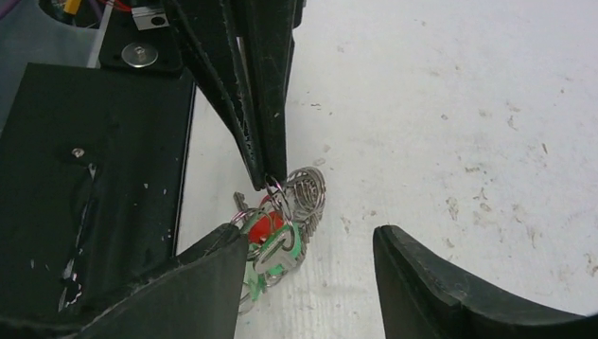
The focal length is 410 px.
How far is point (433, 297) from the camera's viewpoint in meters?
0.079

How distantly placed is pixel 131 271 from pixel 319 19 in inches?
12.43

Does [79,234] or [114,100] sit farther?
[114,100]

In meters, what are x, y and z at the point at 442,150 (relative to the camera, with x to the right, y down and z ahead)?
(0.135, -0.018, 0.382)

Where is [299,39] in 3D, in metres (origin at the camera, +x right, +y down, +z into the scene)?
(0.001, -0.134, 0.428)

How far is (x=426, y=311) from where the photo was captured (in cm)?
8.4

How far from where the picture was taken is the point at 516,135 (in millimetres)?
408

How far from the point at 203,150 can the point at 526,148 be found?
0.312 meters

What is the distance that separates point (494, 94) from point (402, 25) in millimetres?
128

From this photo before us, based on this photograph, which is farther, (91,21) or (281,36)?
(91,21)

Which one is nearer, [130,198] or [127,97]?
[130,198]

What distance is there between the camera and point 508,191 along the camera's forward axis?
36.9cm

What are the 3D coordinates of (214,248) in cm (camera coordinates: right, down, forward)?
(-2.4, 2.2, 11.6)

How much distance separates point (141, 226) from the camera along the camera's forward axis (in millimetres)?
300

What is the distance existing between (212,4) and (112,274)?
0.695ft

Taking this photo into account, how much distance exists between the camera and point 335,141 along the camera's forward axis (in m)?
0.368

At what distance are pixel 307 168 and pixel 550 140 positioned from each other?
10.37 inches

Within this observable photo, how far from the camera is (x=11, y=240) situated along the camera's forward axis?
11.05 inches

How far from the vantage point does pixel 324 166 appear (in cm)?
35.2

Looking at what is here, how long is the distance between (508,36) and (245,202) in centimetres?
38.8

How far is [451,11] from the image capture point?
0.496m

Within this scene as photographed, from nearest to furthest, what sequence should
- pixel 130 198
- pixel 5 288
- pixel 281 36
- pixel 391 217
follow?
pixel 281 36 → pixel 5 288 → pixel 130 198 → pixel 391 217

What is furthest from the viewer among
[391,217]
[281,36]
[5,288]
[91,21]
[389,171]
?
[91,21]
